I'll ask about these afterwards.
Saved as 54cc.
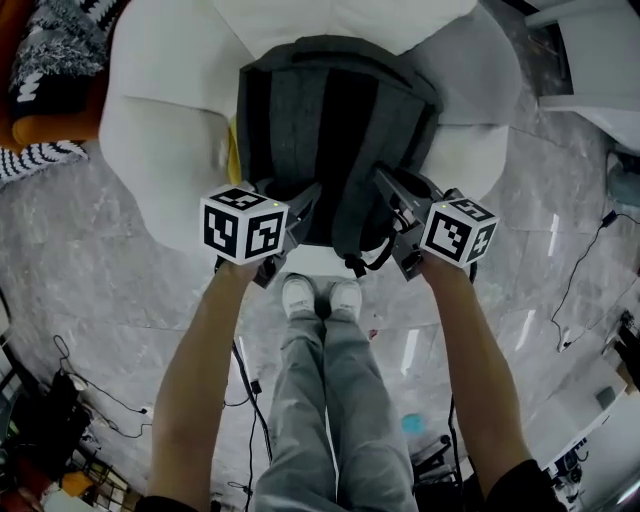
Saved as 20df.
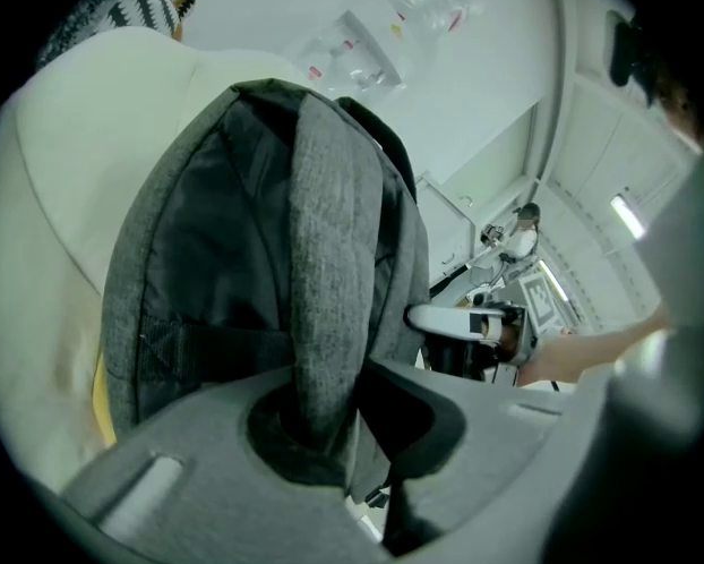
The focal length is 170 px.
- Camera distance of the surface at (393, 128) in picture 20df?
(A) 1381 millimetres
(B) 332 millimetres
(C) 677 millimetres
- C
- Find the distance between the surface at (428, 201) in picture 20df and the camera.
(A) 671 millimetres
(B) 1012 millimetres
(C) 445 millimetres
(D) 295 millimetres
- B
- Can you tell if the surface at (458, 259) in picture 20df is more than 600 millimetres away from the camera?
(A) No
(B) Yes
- B
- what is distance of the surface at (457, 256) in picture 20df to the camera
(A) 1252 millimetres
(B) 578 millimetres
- A
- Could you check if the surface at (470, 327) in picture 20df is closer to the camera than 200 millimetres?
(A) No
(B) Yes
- B
